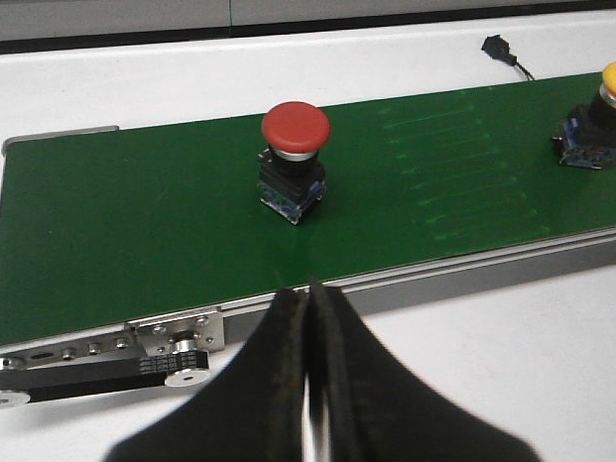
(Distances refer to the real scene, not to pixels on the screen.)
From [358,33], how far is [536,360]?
38.6cm

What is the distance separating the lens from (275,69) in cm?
50.6

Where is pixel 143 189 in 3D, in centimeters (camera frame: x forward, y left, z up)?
(32.9, 11.2, 2.8)

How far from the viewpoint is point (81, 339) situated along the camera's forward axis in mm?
273

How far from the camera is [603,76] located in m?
0.321

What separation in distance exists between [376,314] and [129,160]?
0.212 meters

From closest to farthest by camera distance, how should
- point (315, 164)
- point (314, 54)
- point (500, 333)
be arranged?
point (315, 164) < point (500, 333) < point (314, 54)

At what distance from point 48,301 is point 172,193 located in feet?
0.323

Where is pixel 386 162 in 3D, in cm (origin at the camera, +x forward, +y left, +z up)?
(35.9, -5.8, 5.1)

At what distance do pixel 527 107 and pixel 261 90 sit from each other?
0.813 feet

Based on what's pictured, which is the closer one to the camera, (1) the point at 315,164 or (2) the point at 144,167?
(1) the point at 315,164

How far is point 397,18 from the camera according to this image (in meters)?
0.561

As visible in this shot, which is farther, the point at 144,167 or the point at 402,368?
the point at 144,167

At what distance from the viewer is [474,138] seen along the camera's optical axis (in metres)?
0.377

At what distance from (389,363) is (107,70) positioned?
0.489 meters

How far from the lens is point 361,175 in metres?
0.350

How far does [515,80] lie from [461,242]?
290 millimetres

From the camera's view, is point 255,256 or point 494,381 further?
point 494,381

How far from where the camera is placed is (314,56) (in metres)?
0.523

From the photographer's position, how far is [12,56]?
0.482 meters

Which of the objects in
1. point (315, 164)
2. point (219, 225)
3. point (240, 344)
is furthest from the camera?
point (240, 344)

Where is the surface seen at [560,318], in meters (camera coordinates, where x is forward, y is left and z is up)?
(0.377, -0.192, -0.066)

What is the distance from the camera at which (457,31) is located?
0.566 meters
